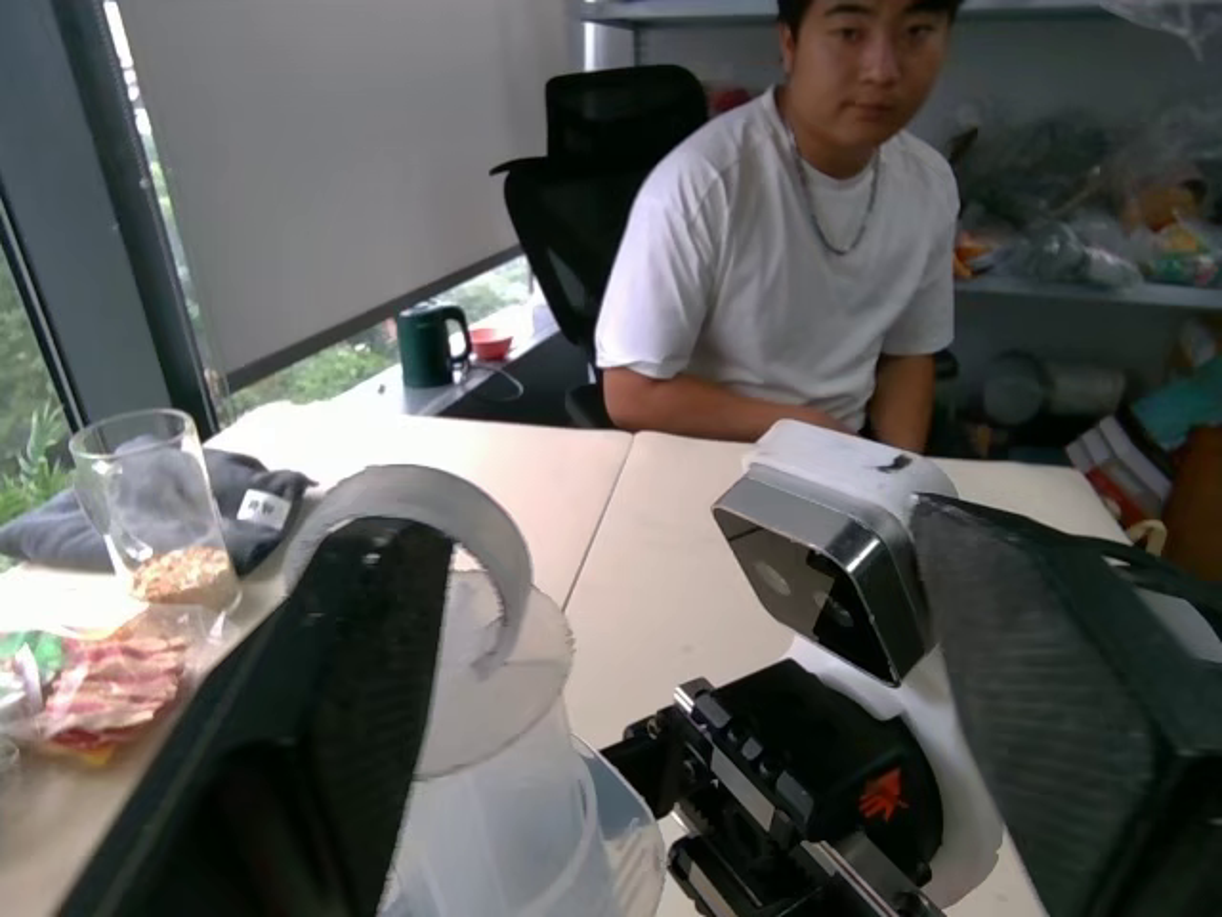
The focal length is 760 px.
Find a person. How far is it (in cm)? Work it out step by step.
Location: (802, 251)
Opposite edges: (632, 208), (956, 227)
Apparent span = √((956 - 632)² + (227 - 208)²) = 325 px
Real span ≈ 41.9 cm
Distance = focal length · real span / apparent span = 760 · 41.9 / 325 = 98.0 cm
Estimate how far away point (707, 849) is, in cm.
17.1
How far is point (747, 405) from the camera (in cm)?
92.6
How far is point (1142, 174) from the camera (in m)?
1.381
